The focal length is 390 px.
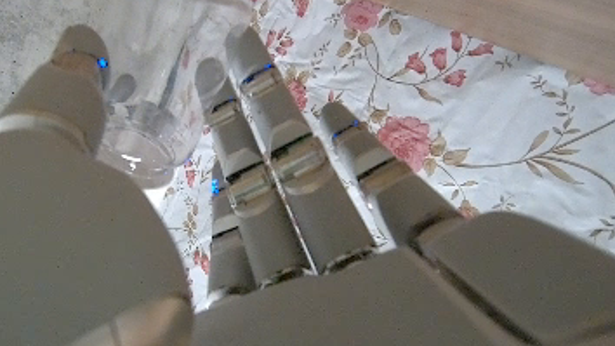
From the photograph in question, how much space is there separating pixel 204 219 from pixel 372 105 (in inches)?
15.12

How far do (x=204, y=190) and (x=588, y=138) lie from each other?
0.567 m

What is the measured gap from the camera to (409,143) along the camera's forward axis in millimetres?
567

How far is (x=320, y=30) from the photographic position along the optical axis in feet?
2.129

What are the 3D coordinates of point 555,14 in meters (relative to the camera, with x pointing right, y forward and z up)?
(0.174, 0.348, 0.106)

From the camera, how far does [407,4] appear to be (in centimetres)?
51.4

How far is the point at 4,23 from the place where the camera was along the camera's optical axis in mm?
578

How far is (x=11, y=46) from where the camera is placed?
60.1 centimetres

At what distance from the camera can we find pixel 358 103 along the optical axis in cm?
60.7

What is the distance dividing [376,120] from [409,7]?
13.6 cm

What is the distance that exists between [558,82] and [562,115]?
32 mm

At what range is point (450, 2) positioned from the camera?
17.02 inches

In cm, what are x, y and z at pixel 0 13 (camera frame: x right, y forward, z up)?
(-52.4, 56.9, 25.8)

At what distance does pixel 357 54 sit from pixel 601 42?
0.987ft

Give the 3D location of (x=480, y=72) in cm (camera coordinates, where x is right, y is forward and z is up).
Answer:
(19.2, 53.0, 10.8)

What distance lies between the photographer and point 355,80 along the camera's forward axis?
0.612 metres

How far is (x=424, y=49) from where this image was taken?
1.847 feet

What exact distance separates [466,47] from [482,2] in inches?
5.99
